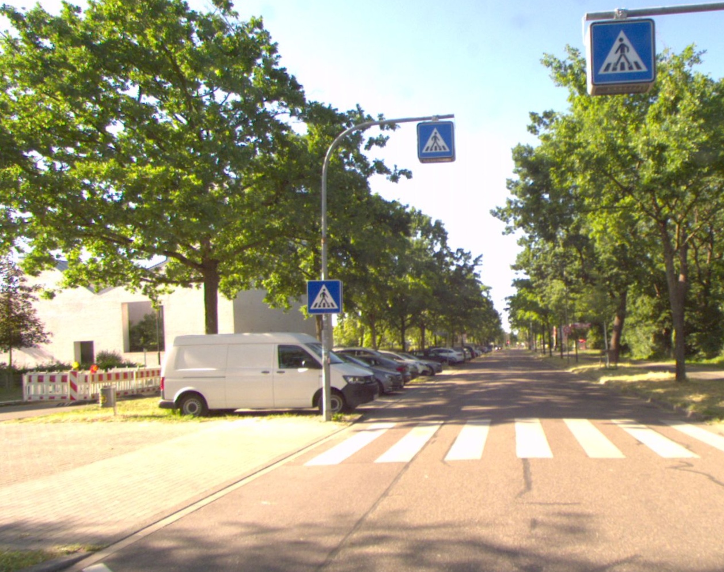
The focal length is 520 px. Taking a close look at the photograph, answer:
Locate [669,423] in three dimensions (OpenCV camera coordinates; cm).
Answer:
(662, 288, 984)

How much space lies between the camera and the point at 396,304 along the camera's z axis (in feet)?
161

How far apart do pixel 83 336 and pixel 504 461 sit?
52.4 metres

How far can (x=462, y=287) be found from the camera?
6379 cm

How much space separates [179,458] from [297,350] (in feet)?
14.3

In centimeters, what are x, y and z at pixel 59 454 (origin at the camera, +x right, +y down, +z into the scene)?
(-514, 305, 1063)

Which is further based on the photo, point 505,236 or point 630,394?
point 505,236

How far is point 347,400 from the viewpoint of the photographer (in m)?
12.4

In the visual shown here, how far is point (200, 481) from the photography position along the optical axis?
7.60 m

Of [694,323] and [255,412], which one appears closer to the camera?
[255,412]

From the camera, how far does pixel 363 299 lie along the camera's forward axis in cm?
3350

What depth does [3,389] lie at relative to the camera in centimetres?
3090

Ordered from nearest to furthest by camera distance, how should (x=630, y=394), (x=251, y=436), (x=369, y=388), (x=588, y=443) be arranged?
1. (x=588, y=443)
2. (x=251, y=436)
3. (x=369, y=388)
4. (x=630, y=394)

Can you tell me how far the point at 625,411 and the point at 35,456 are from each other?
40.3 ft

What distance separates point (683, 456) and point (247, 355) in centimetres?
1020

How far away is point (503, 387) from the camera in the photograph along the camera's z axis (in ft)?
65.0

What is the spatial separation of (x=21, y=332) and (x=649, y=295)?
40477 millimetres

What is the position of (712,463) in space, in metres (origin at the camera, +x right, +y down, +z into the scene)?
(4.81, 2.40, 6.08)

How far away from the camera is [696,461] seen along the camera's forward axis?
6311 millimetres

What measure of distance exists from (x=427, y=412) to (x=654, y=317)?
30627 mm

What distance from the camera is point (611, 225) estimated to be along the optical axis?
18984mm

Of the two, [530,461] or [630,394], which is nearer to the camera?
[530,461]

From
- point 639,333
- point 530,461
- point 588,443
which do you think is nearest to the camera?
point 530,461
